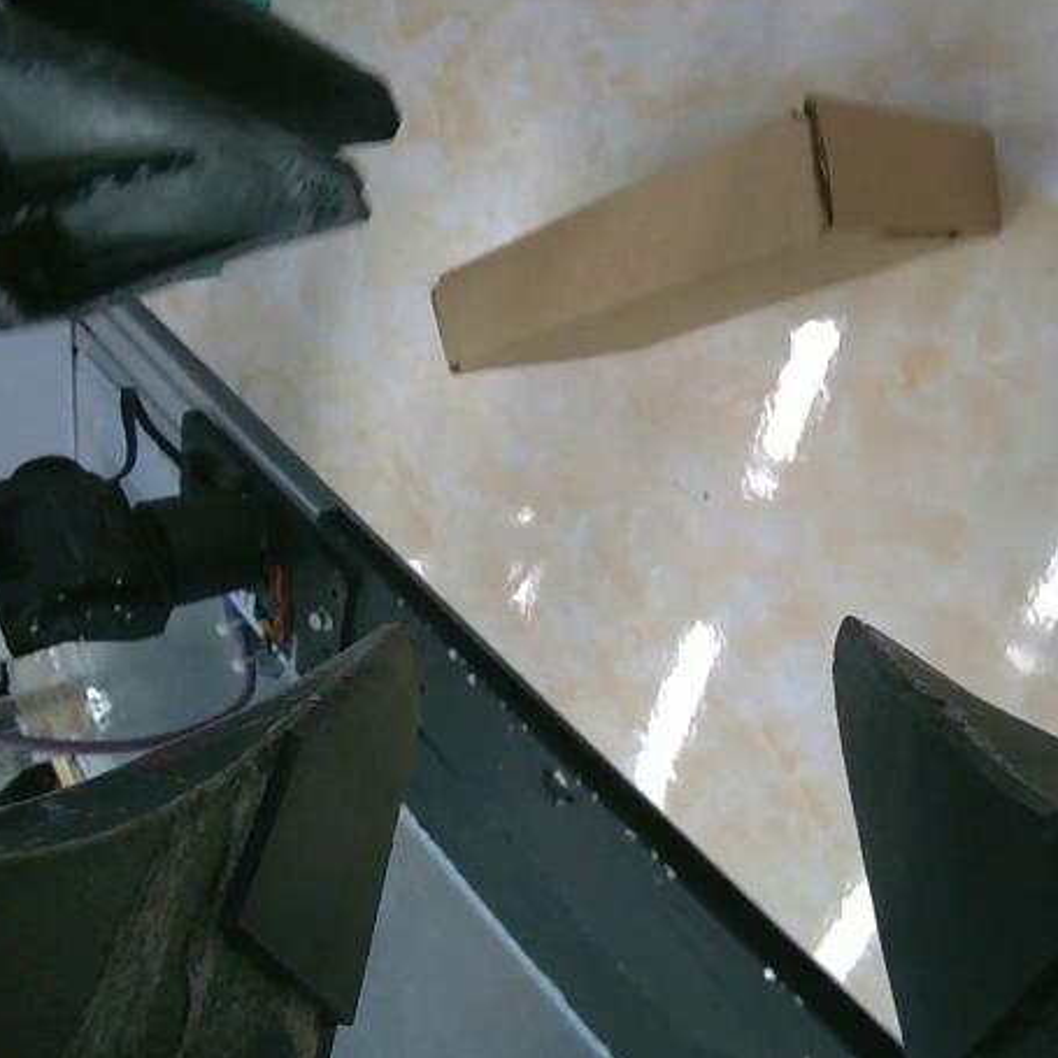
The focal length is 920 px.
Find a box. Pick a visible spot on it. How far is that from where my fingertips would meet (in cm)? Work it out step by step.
Where the fingertips would meet: pixel (628, 640), depth ~ 14.9 cm
Box: pixel (845, 189), depth ~ 17.8 cm
Ahead = object depth - fingertip depth = 17.8 - 14.9 = 2.9 cm
Right of the fingertips ~ 4.2 cm
Down from the fingertips ~ -8.4 cm
Total distance = sqrt(ahead**2 + right**2 + down**2) = sqrt(2.9**2 + 4.2**2 + (-8.4)**2) = 9.8 cm
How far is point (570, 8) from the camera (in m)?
0.31
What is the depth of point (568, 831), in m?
0.41
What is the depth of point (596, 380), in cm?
34.2
